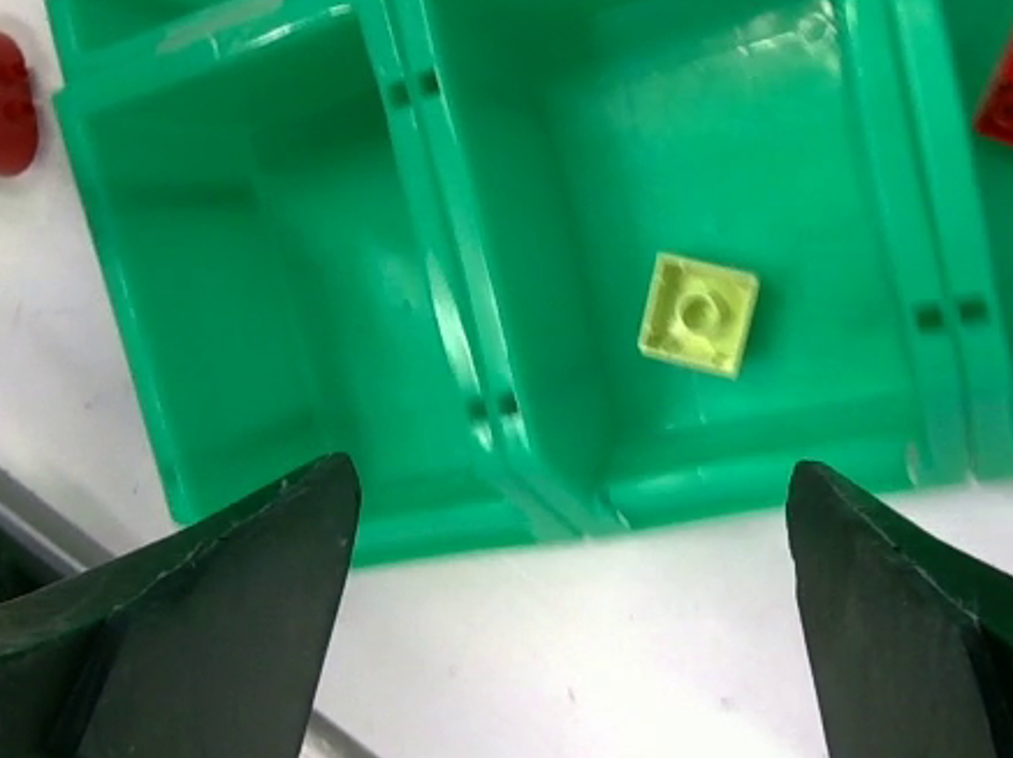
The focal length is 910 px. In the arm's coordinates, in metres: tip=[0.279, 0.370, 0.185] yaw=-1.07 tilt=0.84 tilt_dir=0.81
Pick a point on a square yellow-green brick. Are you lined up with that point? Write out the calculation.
Square yellow-green brick: at (698, 316)
Spot straight below the gripper: (748, 383)
Error right in the image ≈ -0.013 m
Error up in the image ≈ 0.023 m
Image right, in the arm's axes = (cos(yaw), sin(yaw)) = (cos(-1.07), sin(-1.07)) = (0.480, -0.877)
Image up, in the arm's axes = (-sin(yaw), cos(yaw)) = (0.877, 0.480)
Move = error right · image right + error up · image up = -0.013 · (0.480, -0.877) + 0.023 · (0.877, 0.480) = (0.014, 0.022) m
Target = tip + move = (0.279, 0.370) + (0.014, 0.022) = (0.293, 0.392) m
Length of the move = √(0.014² + 0.022²) = 0.026 m
Lined up (within 0.02 m)? 0.026 ≥ 0.02, so no
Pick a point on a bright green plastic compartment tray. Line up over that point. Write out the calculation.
Bright green plastic compartment tray: at (413, 73)
Spot straight below the gripper: (748, 383)
Error right in the image ≈ -0.075 m
Error up in the image ≈ 0.089 m
Image right, in the arm's axes = (cos(yaw), sin(yaw)) = (cos(-1.07), sin(-1.07)) = (0.480, -0.877)
Image up, in the arm's axes = (-sin(yaw), cos(yaw)) = (0.877, 0.480)
Move = error right · image right + error up · image up = -0.075 · (0.480, -0.877) + 0.089 · (0.877, 0.480) = (0.042, 0.108) m
Target = tip + move = (0.279, 0.370) + (0.042, 0.108) = (0.321, 0.478) m
Length of the move = √(0.042² + 0.108²) = 0.116 m
Lined up to begin with (within 0.02 m)? 0.116 ≥ 0.02, so no
